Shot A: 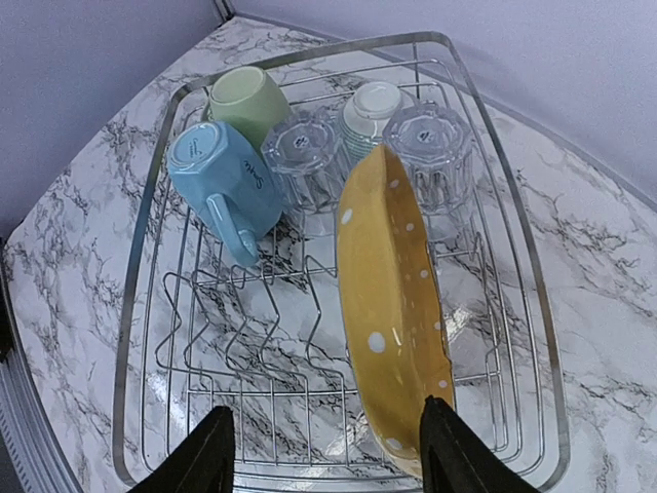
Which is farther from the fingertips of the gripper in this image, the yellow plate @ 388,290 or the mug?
mug

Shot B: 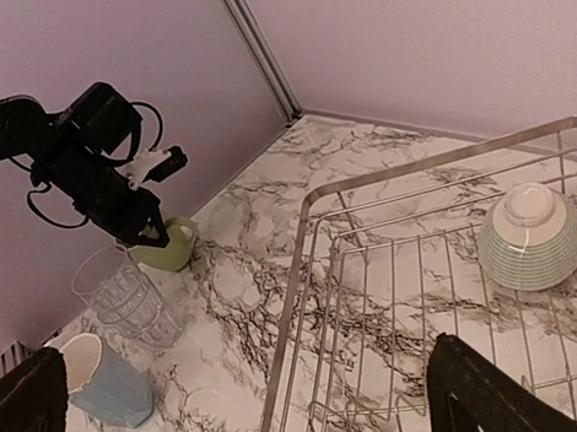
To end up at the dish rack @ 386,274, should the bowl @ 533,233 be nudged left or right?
left

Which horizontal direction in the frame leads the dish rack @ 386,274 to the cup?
left

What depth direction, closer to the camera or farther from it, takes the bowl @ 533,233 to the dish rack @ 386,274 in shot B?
farther

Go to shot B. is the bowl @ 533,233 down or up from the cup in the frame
up

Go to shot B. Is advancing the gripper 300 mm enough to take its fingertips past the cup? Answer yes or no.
yes

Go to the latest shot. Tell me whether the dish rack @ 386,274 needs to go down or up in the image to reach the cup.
down

